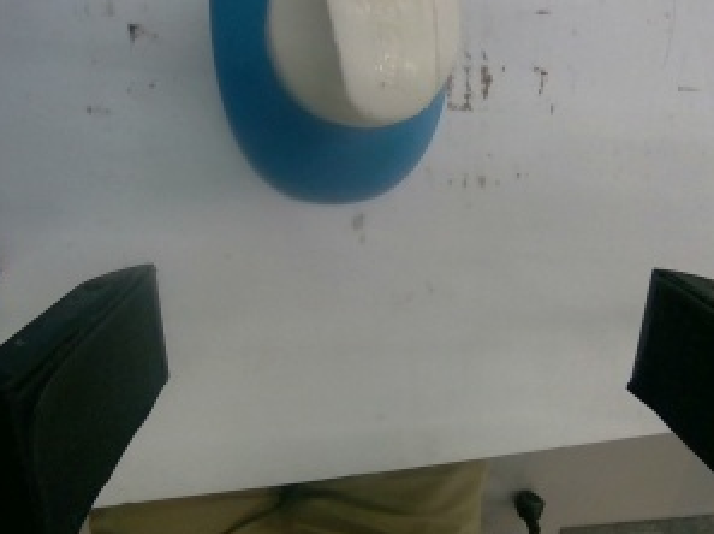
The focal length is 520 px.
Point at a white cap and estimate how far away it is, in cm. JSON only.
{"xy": [361, 15], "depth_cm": 7.7}
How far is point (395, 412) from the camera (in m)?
0.32
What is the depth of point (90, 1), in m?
0.24
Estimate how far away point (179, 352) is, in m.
0.29
